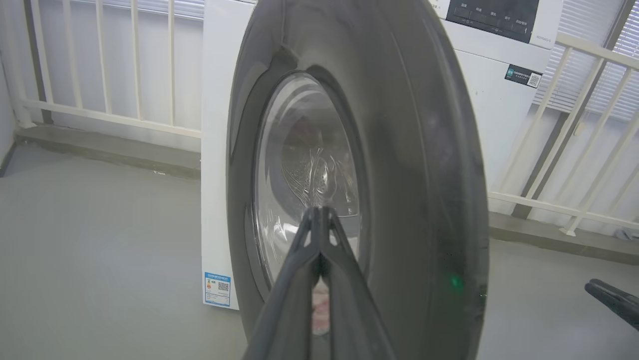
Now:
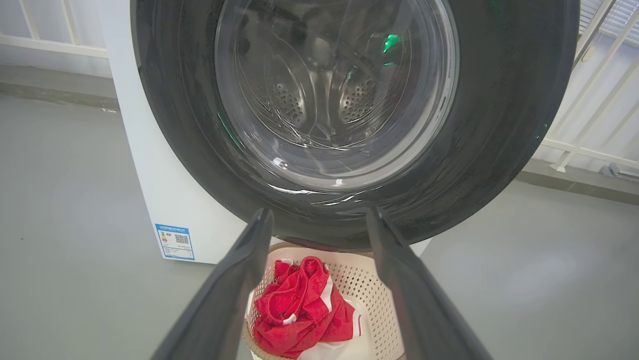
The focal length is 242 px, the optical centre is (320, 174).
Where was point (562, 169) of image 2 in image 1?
[571, 233]
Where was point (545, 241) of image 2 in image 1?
[558, 305]
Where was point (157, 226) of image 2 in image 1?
[205, 274]
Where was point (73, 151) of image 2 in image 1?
[127, 206]
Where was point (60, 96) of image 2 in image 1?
[119, 158]
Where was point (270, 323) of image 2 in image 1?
out of view
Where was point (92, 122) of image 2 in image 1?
[143, 181]
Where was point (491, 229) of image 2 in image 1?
[503, 292]
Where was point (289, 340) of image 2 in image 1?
out of view
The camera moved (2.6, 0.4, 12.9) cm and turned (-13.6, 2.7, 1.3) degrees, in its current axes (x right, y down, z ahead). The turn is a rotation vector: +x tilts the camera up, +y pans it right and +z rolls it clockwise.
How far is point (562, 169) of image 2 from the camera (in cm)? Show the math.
Same point in image 1: (571, 233)
Lens distortion: too large to triangulate
Estimated depth ≈ 131.7 cm
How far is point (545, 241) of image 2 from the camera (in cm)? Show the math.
Same point in image 1: (558, 305)
Lens distortion: too large to triangulate
Estimated depth ≈ 88.4 cm
